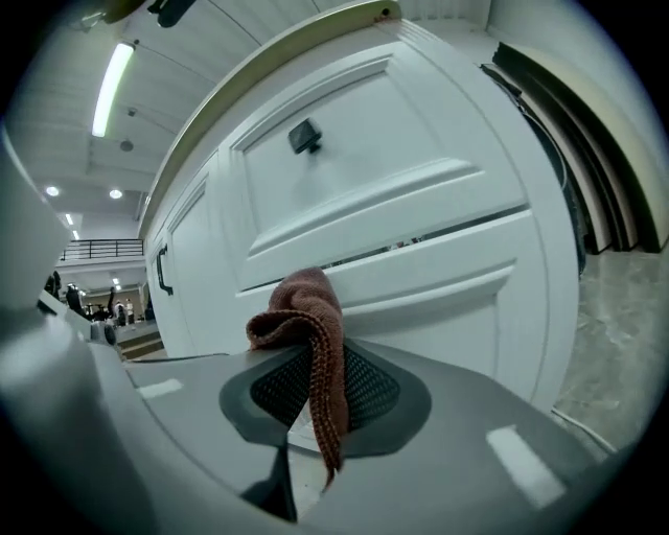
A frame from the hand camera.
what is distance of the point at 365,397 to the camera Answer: 2.7 inches.
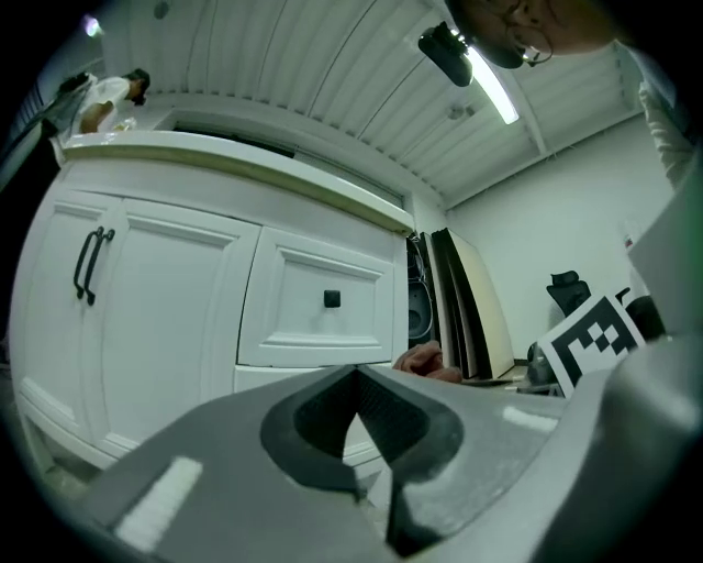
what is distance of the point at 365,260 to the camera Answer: 14.0 inches.
